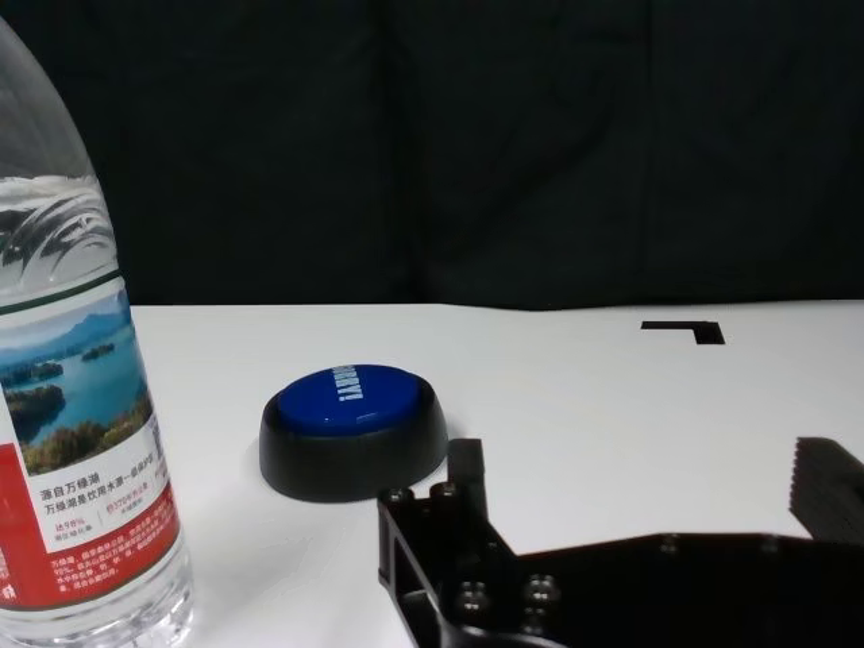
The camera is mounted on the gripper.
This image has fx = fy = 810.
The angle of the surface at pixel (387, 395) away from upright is 76 deg.
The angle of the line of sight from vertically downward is 71 deg.
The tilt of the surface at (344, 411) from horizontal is 16 deg.
